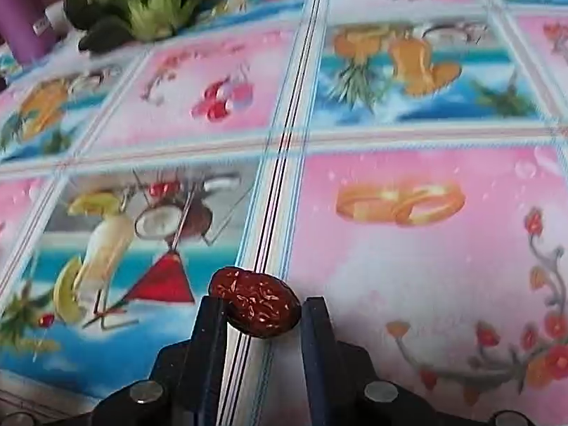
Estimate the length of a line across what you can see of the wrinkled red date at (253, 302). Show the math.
True size ≈ 1.8 cm
Edges: (247, 333), (260, 273)
Apparent size = √((260 - 247)² + (333 - 273)²) = 61 px
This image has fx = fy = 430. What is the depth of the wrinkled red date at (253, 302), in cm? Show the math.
Depth = focal length · true size / apparent size = 430 · 1.8 / 61 = 12.7 cm
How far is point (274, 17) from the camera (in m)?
0.333
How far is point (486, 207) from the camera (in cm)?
16.1
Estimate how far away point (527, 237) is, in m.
0.145
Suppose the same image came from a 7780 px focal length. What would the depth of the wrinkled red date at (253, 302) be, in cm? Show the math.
Depth = focal length · true size / apparent size = 7780 · 1.8 / 61 = 229.6 cm
